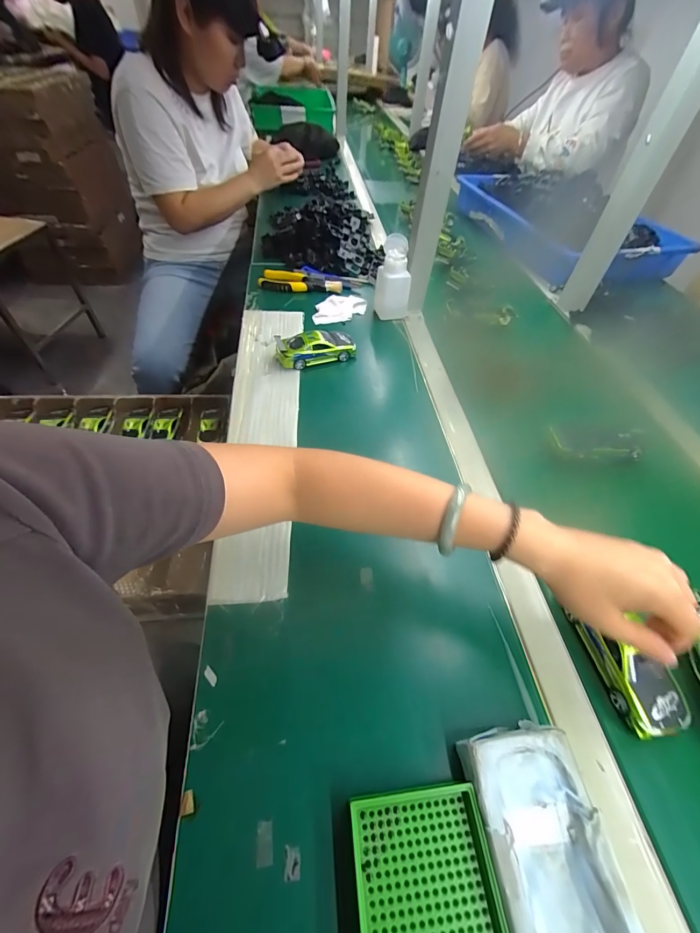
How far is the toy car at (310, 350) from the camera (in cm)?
60.2
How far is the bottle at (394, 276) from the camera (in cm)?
68.4
